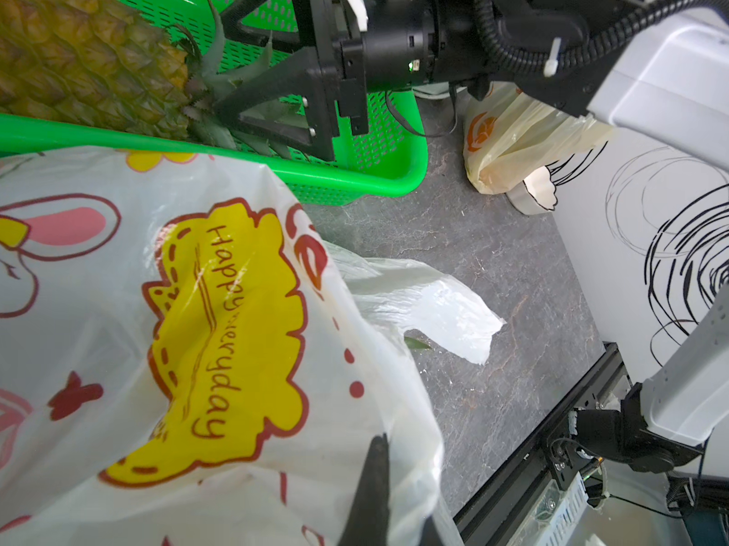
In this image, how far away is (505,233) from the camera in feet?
1.75

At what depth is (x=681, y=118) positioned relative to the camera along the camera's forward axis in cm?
17.4

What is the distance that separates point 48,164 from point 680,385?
0.52 metres

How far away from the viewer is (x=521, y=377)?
44.0 centimetres

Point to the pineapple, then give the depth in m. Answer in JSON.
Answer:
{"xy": [71, 62], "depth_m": 0.170}

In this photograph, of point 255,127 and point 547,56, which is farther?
point 255,127

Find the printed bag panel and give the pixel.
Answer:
(190, 307)

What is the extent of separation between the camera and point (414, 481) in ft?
0.23

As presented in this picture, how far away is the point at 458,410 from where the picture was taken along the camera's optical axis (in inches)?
14.03

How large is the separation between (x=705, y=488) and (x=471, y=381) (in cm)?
63.3

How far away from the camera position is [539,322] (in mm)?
509

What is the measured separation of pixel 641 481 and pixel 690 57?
70.9 cm

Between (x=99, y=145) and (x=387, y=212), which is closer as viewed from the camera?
(x=99, y=145)

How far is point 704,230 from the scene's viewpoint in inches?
20.49

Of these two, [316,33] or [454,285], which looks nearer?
[316,33]

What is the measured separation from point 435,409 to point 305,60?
0.33 meters

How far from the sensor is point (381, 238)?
37.2cm

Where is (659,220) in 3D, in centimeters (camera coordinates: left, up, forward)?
(-59.4, 9.8, 56.9)

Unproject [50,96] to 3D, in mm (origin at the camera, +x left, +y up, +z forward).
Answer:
(161, 85, 171)
